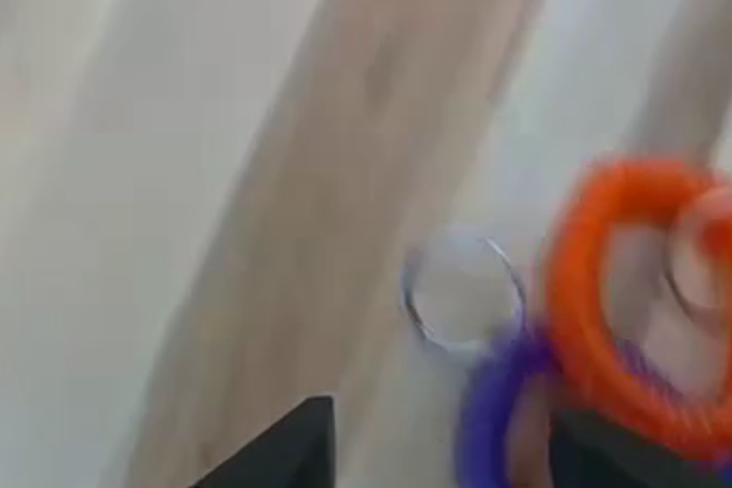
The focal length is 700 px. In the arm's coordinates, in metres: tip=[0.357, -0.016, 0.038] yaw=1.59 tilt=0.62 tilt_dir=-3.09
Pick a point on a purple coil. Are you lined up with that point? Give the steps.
Purple coil: at (514, 463)
Going straight down, the gripper lands at: (435, 453)
Gap right in the image ≈ 0.015 m
Gap up in the image ≈ -0.001 m
Image right, in the arm's axes = (cos(yaw), sin(yaw)) = (cos(1.59), sin(1.59)) = (-0.019, 1.000)
Image up, in the arm's axes = (-sin(yaw), cos(yaw)) = (-1.000, -0.019)
Move = gap right × image right + gap up × image up = 0.015 × (-0.019, 1.000) + (-0.001) × (-1.000, -0.019) = (0.001, 0.015) m
New position = tip + move = (0.357, -0.016) + (0.001, 0.015) = (0.358, -0.001) m
Length of the move = √(0.001² + 0.015²) = 0.015 m
Lined up (within 0.02 m)? 0.015 < 0.02, so yes
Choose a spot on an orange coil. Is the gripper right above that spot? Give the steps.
Orange coil: at (664, 304)
Going straight down, the gripper lands at: (435, 453)
Gap right in the image ≈ 0.045 m
Gap up in the image ≈ 0.028 m
Image right, in the arm's axes = (cos(yaw), sin(yaw)) = (cos(1.59), sin(1.59)) = (-0.019, 1.000)
Image up, in the arm's axes = (-sin(yaw), cos(yaw)) = (-1.000, -0.019)
Move = gap right × image right + gap up × image up = 0.045 × (-0.019, 1.000) + 0.028 × (-1.000, -0.019) = (-0.029, 0.044) m
New position = tip + move = (0.357, -0.016) + (-0.029, 0.044) = (0.328, 0.028) m
Length of the move = √((-0.029)² + 0.044²) = 0.053 m
Lined up (within 0.02 m)? 0.053 ≥ 0.02, so no
